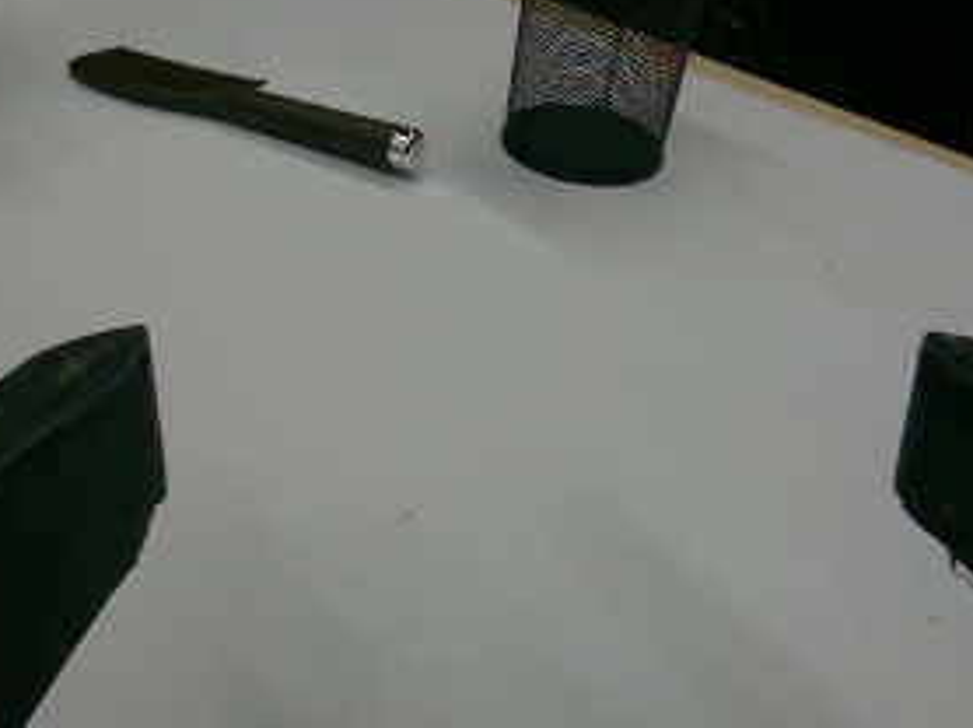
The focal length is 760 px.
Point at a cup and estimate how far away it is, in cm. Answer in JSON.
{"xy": [607, 47], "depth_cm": 32.6}
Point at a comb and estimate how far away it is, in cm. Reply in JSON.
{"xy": [236, 99], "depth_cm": 36.9}
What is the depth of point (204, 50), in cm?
45.3
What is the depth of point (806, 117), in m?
0.456
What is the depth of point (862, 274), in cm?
31.6
